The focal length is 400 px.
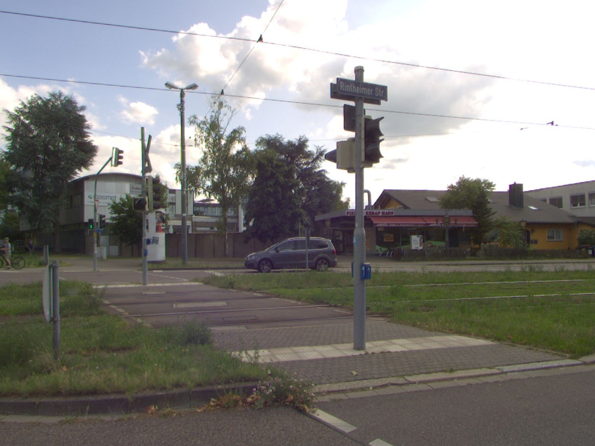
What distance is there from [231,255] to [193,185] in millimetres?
8276

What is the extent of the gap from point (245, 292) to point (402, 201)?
35911 millimetres

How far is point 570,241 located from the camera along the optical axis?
145 ft

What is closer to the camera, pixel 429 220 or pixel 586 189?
pixel 429 220

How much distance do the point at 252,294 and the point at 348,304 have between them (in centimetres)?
307

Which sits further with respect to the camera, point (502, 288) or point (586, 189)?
point (586, 189)

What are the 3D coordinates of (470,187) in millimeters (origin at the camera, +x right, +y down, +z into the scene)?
(15616, -3045, 37074)

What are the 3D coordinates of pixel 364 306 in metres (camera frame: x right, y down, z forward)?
(1.50, 1.83, 9.11)

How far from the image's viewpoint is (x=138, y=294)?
11.0m

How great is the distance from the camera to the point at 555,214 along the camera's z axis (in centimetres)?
4513

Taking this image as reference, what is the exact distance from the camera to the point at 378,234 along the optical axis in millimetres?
44649

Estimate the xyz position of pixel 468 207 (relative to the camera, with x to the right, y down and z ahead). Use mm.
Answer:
(15945, -1371, 38397)

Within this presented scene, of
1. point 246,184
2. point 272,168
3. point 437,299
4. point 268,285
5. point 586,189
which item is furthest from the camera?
point 586,189

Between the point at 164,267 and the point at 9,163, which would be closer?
the point at 164,267

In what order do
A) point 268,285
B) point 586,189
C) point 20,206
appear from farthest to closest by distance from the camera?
1. point 586,189
2. point 20,206
3. point 268,285

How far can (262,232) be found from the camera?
31509 mm

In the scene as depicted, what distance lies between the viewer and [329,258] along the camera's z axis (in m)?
20.3

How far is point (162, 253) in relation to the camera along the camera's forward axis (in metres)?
27.0

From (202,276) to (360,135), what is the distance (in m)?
12.9

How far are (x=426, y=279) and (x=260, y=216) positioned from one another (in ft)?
59.6

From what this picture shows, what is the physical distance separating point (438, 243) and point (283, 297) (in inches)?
1162

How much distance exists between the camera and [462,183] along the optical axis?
38.8m

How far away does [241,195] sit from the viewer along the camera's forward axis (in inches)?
1292
